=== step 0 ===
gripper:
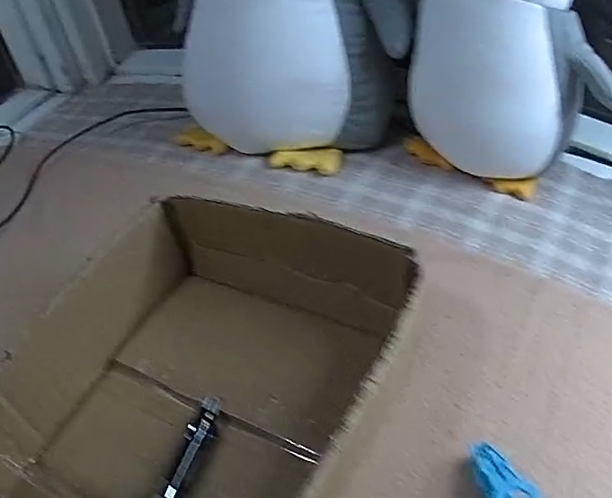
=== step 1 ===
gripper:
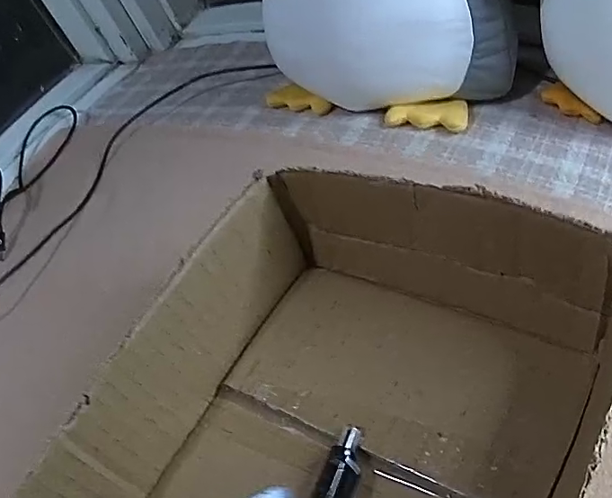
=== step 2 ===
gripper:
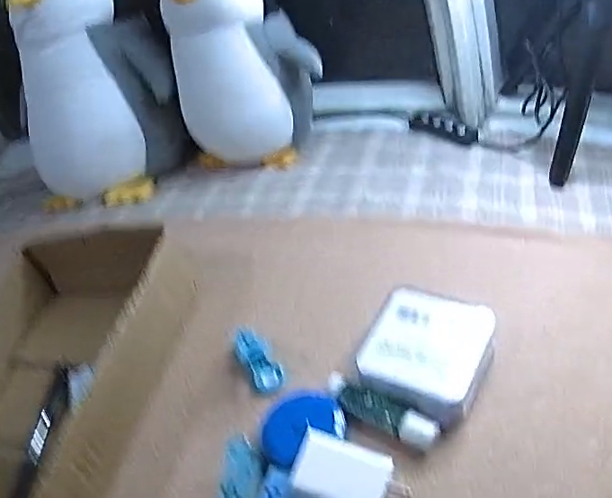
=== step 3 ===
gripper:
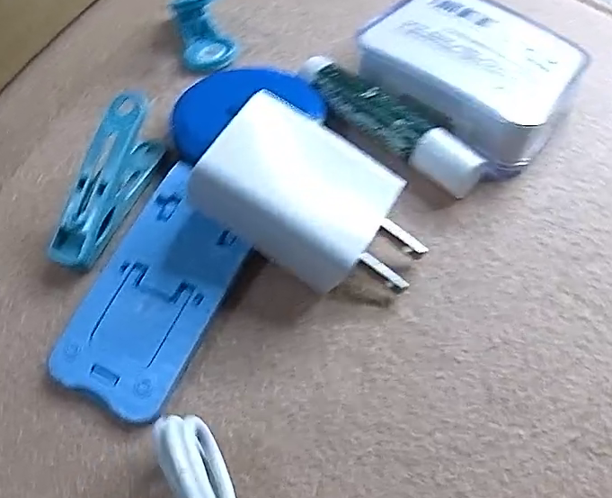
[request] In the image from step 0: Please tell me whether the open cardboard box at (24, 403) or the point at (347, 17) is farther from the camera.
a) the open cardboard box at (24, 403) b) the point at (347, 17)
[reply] b)
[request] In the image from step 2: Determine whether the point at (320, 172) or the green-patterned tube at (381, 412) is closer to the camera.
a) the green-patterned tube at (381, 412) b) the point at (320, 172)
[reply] a)
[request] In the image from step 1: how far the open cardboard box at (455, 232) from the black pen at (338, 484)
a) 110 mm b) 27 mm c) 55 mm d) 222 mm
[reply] a)
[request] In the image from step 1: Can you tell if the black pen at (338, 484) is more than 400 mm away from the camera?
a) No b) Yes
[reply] a)
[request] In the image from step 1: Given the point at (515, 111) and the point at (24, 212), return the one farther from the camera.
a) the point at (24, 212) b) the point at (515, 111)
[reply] a)
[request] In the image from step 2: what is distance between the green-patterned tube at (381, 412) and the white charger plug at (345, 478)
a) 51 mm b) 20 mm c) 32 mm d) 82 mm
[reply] a)
